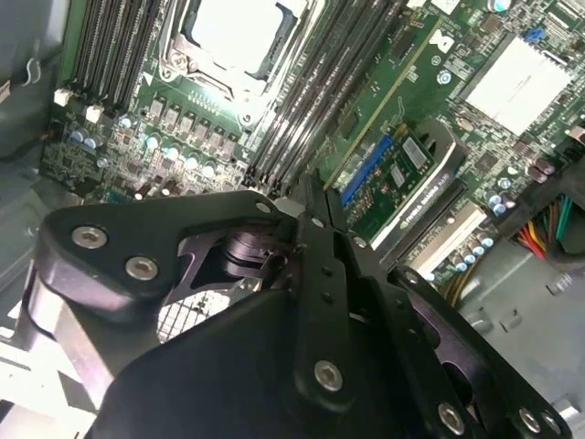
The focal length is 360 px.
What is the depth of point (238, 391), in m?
0.06
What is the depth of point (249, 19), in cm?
20.1
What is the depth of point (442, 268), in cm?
28.7
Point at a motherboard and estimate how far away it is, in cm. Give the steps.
Position in the image: (430, 109)
Opposite edges: (46, 142), (574, 142)
Span in the image = 574 - 46 = 528 px
Physical span ~ 35.6 cm
Distance = focal length * physical span / span in the image = 360 * 35.6 / 528 = 24.3 cm
